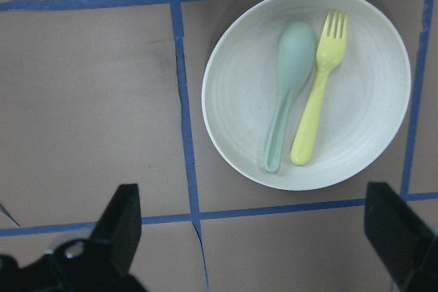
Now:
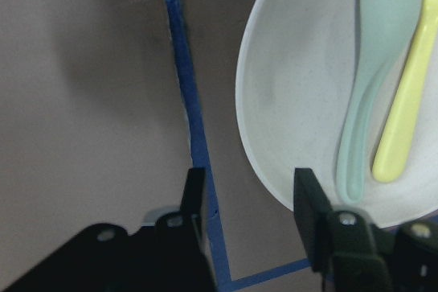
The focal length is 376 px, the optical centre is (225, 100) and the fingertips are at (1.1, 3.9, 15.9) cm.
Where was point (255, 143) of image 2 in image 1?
[216, 125]
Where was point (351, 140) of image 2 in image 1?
[273, 133]
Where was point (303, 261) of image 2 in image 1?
[249, 210]
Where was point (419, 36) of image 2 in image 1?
[317, 78]
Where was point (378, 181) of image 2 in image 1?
[293, 163]
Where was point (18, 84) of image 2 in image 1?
[98, 73]
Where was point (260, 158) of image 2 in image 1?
[218, 134]
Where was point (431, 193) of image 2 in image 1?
[327, 176]
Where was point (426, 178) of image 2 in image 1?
[326, 167]
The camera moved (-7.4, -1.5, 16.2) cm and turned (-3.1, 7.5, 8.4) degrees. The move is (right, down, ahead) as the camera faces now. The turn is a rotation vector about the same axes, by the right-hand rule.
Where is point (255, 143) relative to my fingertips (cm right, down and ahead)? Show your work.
In image 1: (216, 125)
Lens distortion: small
Corrected for the turn = (216, 125) rotated by (3.1, -7.5, -8.4) degrees = (169, 110)
Shift in x = 169 - 255 = -86 px
Pixels from centre = 169 - 225 = -56 px
Depth = (focal length * move right - pixels from centre * move ahead) / shift = (376 * (-7.4) - (-56) * 16.2) / (-86) = (-2782.4 - (-907.2)) / (-86) = -1875.2 / (-86) = 21.8 cm
Right of the camera = (x - centre x) * depth / focal length = (255 - 225) * 21.8 / 376 = 1.7 cm
Down from the camera = (y - centre y) * depth / focal length = (143 - 100) * 21.8 / 376 = 2.5 cm
Offset = (right, down, depth) - fingertips = (1.7, 2.5, 21.8) - (1.1, 3.9, 15.9) = (0.6, -1.4, 5.9) cm
Between the fingers? no
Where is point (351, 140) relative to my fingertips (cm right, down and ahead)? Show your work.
In image 1: (273, 133)
Lens distortion: small
Corrected for the turn = (273, 133) rotated by (3.1, -7.5, -8.4) degrees = (226, 109)
Shift in x = 226 - 351 = -125 px
Pixels from centre = 226 - 225 = 1 px
Depth = (focal length * move right - pixels from centre * move ahead) / shift = (376 * (-7.4) - 1 * 16.2) / (-125) = (-2782.4 - 16.2) / (-125) = -2798.6 / (-125) = 22.4 cm
Right of the camera = (x - centre x) * depth / focal length = (351 - 225) * 22.4 / 376 = 7.5 cm
Down from the camera = (y - centre y) * depth / focal length = (140 - 100) * 22.4 / 376 = 2.4 cm
Offset = (right, down, depth) - fingertips = (7.5, 2.4, 22.4) - (1.1, 3.9, 15.9) = (6.4, -1.5, 6.5) cm
Between the fingers? no
